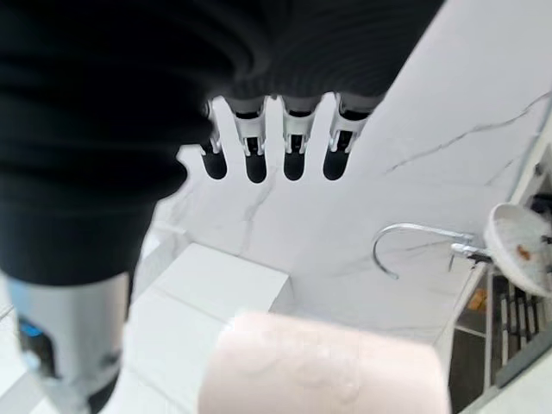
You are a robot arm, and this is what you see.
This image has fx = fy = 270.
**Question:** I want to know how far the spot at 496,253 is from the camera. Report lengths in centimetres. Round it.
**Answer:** 37

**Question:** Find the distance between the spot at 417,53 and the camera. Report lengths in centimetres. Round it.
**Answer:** 49

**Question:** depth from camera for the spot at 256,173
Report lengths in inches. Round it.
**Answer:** 9

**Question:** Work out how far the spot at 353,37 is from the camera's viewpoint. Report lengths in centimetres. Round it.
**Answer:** 6

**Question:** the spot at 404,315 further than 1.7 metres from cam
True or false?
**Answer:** false

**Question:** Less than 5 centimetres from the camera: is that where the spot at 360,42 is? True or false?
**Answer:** false

